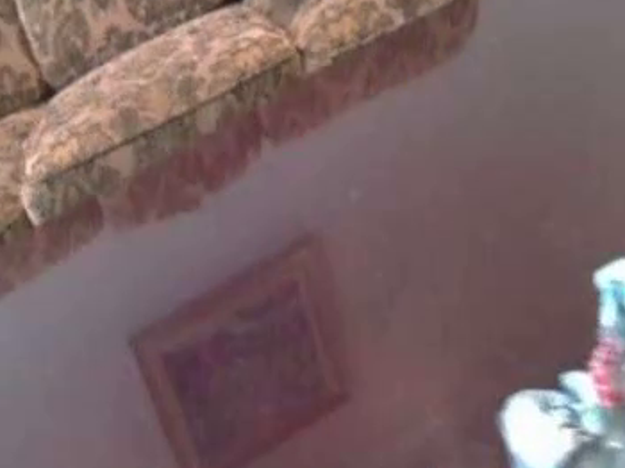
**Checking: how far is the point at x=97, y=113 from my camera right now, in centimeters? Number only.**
109.2

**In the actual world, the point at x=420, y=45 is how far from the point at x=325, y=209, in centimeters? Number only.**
30.4

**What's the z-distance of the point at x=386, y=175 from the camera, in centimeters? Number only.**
53.5

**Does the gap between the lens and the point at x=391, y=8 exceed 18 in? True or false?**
True.

